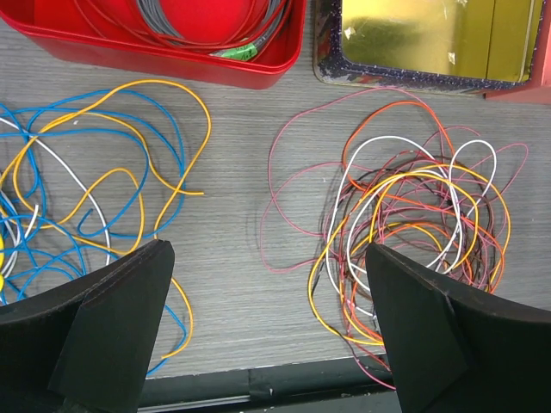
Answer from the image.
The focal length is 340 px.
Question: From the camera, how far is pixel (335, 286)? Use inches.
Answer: Approximately 12.3 in.

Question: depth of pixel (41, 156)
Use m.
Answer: Approximately 0.250 m.

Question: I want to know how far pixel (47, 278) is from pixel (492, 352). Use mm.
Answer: Approximately 298 mm.

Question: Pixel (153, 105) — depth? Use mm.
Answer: Approximately 262 mm.

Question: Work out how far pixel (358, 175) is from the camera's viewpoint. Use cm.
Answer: Approximately 30.5 cm.

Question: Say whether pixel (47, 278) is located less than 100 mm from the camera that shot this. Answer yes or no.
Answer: No.

